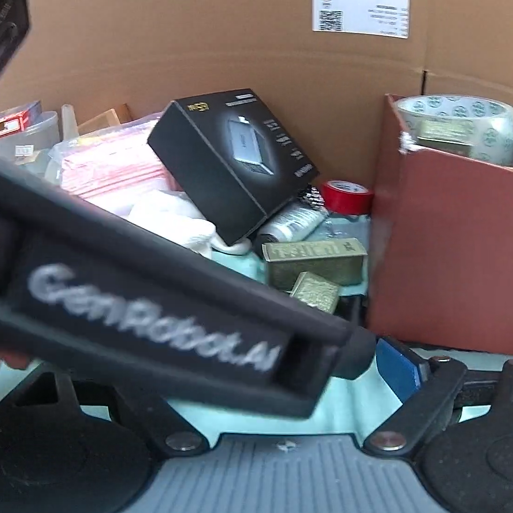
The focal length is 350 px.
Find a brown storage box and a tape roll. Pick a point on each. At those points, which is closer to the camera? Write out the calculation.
Brown storage box: pixel (486, 257), depth: about 13.3 cm
Tape roll: pixel (347, 198), depth: about 27.4 cm
Comparison: 13.3 < 27.4
Answer: brown storage box
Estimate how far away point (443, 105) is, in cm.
20.2
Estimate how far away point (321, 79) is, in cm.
23.5
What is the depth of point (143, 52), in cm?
24.2
